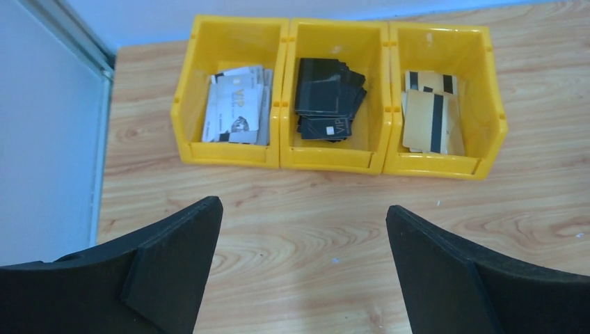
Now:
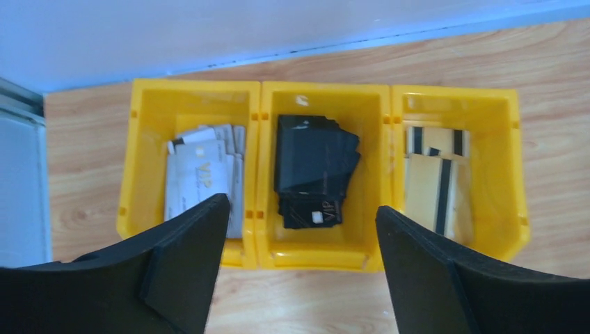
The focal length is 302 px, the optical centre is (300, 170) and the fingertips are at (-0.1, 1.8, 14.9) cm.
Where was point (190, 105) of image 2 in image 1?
[232, 48]
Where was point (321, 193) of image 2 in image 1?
[334, 111]
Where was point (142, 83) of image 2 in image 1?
[202, 17]
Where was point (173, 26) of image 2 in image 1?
out of view
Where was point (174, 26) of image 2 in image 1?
out of view
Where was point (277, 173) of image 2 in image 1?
[298, 97]
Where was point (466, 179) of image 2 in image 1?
[456, 111]
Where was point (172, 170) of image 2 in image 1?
[213, 94]
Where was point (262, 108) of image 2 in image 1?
[290, 35]
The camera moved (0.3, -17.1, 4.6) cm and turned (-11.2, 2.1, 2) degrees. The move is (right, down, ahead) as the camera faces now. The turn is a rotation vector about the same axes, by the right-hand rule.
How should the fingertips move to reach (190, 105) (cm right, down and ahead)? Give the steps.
Match in image 1: (232, 48)
Lens distortion: small
Without the rotation = (232, 48) rotated by (11.2, -2.1, -2) degrees = (206, -26)
Shift in y = -26 - 105 = -131 px
Pixels from centre = -26 - 170 = -196 px
Depth = (focal length * move down - pixels from centre * move ahead) / shift = (302 * (-17.1) - (-196) * 4.6) / (-131) = (-5164.2 - (-901.6)) / (-131) = -4262.6 / (-131) = 32.5 cm
Right of the camera = (x - centre x) * depth / focal length = (190 - 300) * 32.5 / 302 = -11.8 cm
Down from the camera = (y - centre y) * depth / focal length = (105 - 170) * 32.5 / 302 = -7.0 cm
Offset = (right, down, depth) - fingertips = (-11.8, -7.0, 32.5) - (-0.1, 1.8, 14.9) = (-11.7, -8.8, 17.6) cm
Between the fingers? no
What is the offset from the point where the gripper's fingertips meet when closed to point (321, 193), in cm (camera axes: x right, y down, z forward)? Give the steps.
Match in image 1: (334, 111)
Lens distortion: small
Without the rotation = (334, 111) rotated by (11.2, -2.1, -2) degrees = (321, 46)
Shift in y = 46 - 193 = -147 px
Pixels from centre = 46 - 170 = -124 px
Depth = (focal length * move down - pixels from centre * move ahead) / shift = (302 * (-17.1) - (-124) * 4.6) / (-147) = (-5164.2 - (-570.4)) / (-147) = -4593.8 / (-147) = 31.3 cm
Right of the camera = (x - centre x) * depth / focal length = (321 - 300) * 31.3 / 302 = 2.2 cm
Down from the camera = (y - centre y) * depth / focal length = (193 - 170) * 31.3 / 302 = 2.4 cm
Offset = (right, down, depth) - fingertips = (2.2, 2.4, 31.3) - (-0.1, 1.8, 14.9) = (2.3, 0.6, 16.4) cm
Between the fingers? no
